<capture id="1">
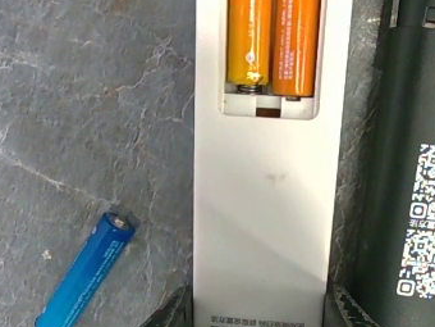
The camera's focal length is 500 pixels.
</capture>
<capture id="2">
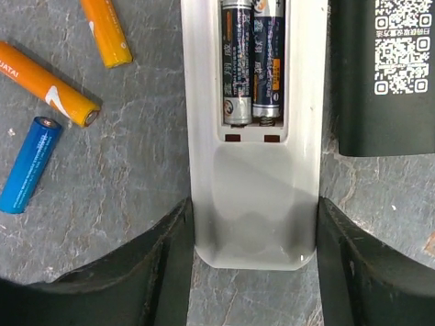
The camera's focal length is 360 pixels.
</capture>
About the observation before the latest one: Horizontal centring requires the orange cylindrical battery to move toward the left.
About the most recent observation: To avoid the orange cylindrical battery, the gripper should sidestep right.
